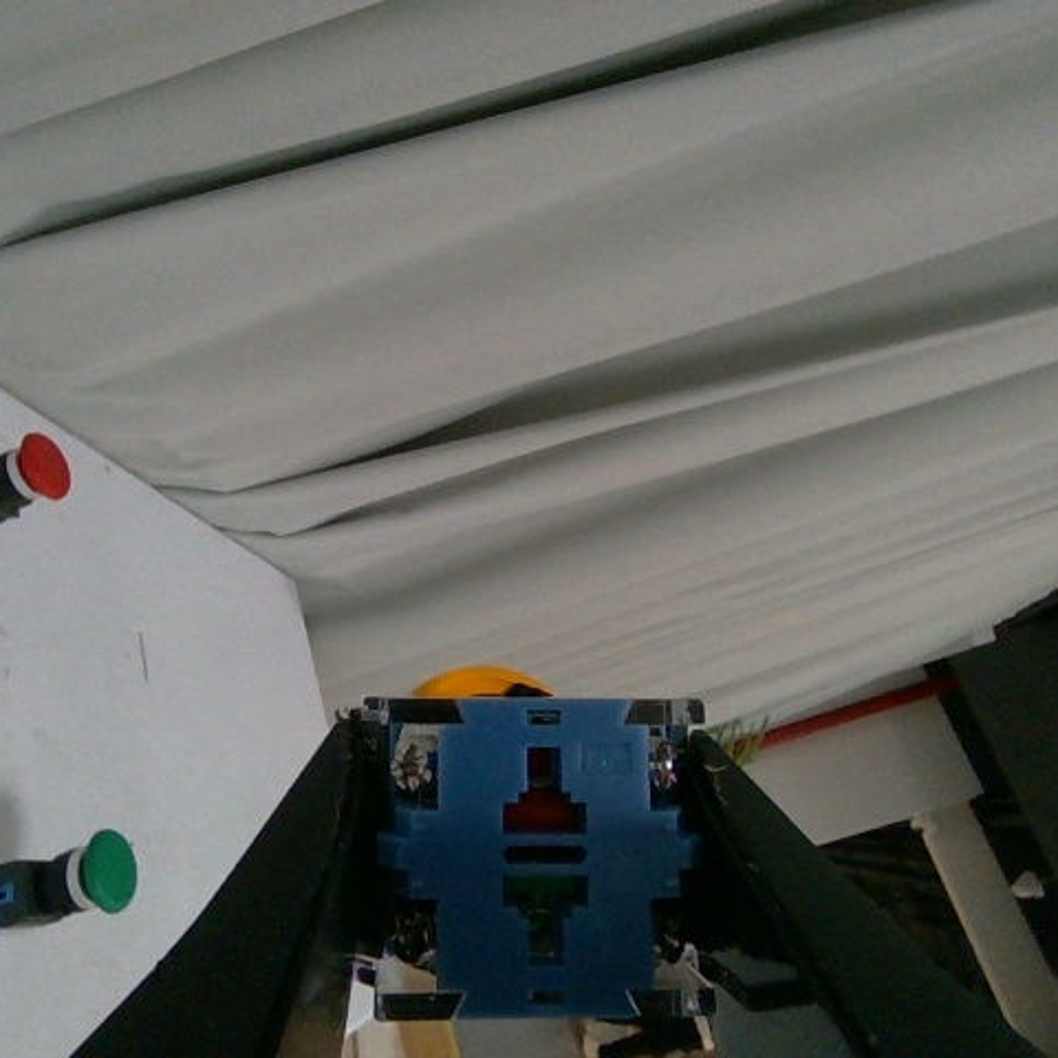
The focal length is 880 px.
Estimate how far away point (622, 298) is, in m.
0.61
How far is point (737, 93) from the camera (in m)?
0.45
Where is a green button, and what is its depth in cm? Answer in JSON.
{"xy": [109, 860], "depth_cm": 41.3}
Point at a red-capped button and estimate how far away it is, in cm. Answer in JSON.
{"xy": [45, 468], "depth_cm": 47.4}
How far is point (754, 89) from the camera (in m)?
0.45
